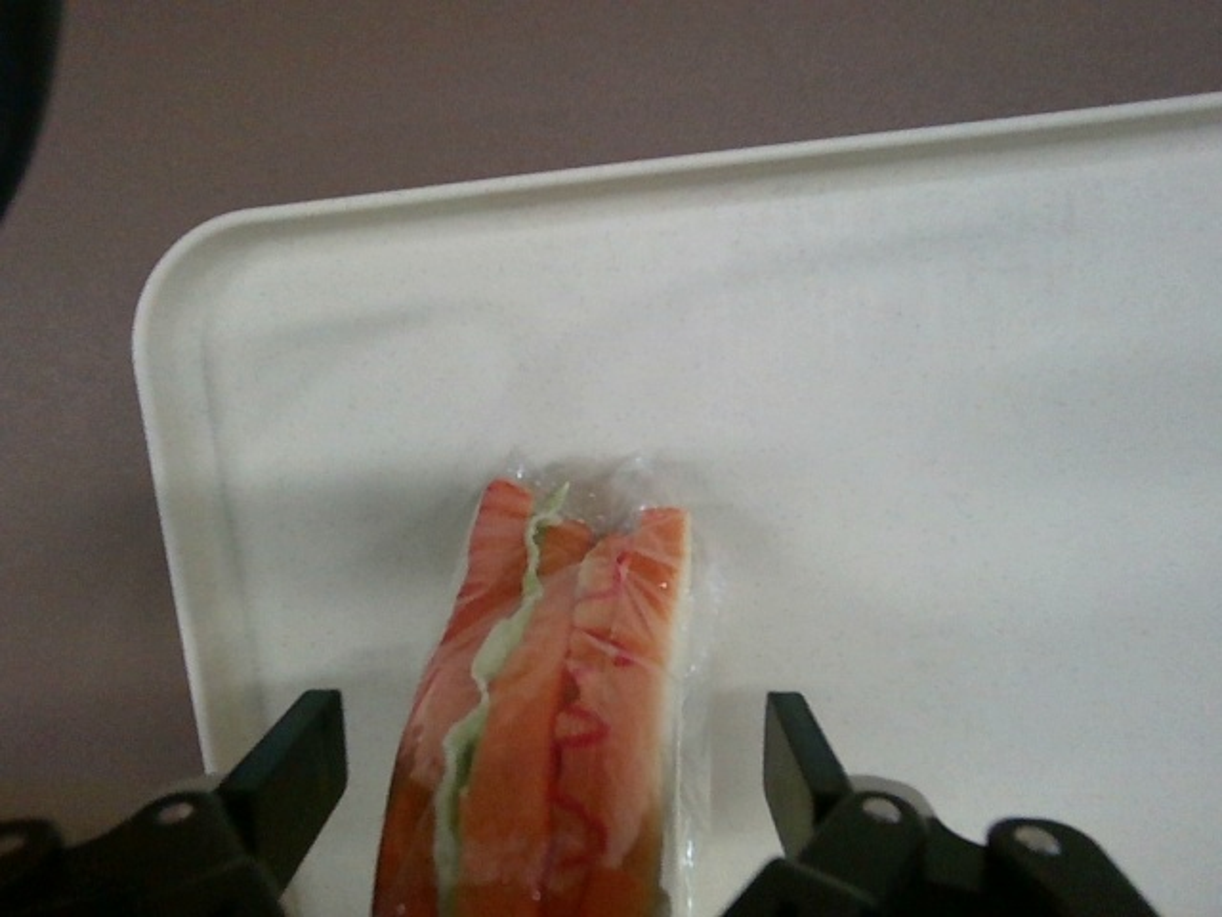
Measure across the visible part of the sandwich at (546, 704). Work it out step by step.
True span ≈ 4.9 cm
Opposite edges: (416, 694), (671, 715)
Span in pixels = √((671 − 416)² + (715 − 694)²) = 256 px
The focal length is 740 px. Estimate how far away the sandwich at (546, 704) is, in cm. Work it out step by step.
Depth = focal length × true span ÷ span in pixels = 740 × 4.9 ÷ 256 = 14.2 cm
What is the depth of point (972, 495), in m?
0.191
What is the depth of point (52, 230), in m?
0.190
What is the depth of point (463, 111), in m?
0.185
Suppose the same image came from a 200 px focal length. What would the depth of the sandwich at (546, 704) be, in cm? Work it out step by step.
Depth = focal length × true span ÷ span in pixels = 200 × 4.9 ÷ 256 = 3.8 cm
